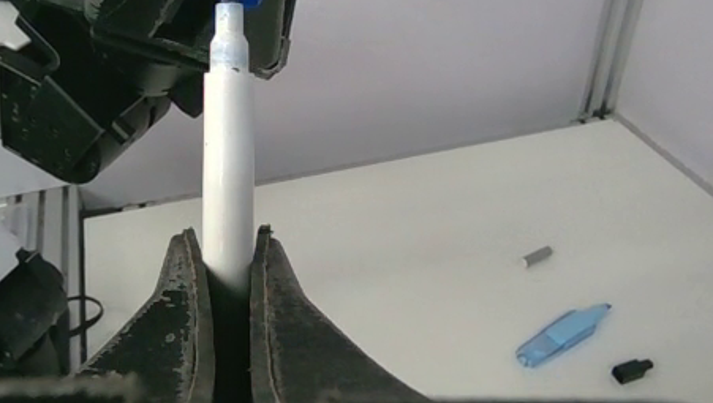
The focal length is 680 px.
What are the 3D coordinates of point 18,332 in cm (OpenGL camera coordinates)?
(-25.9, -10.2, -49.2)

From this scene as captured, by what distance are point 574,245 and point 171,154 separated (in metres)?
0.480

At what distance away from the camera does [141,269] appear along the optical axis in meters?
0.718

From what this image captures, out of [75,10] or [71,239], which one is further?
[71,239]

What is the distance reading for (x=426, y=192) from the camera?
2.725ft

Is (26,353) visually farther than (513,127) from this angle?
No

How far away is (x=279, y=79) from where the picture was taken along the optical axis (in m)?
0.840

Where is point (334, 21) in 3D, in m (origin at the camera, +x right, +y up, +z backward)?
(-0.029, 0.216, -0.817)

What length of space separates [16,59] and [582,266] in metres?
0.600

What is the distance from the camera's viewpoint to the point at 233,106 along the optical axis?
0.377 ft

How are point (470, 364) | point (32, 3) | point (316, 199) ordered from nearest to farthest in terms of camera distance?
point (32, 3), point (470, 364), point (316, 199)

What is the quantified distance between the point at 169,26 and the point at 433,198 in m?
0.663

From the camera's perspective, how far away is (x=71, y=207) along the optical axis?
792 millimetres

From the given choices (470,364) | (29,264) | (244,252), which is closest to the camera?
(244,252)

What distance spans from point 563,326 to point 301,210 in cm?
30.4

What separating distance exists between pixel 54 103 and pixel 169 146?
0.552 meters

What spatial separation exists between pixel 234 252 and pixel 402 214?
2.243 feet

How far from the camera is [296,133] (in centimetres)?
89.4

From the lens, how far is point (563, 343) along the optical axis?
64.7cm

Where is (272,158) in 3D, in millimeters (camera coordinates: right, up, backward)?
(-114, 57, -906)

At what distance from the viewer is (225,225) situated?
0.116 meters

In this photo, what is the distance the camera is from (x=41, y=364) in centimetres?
55.0

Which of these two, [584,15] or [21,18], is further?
[584,15]
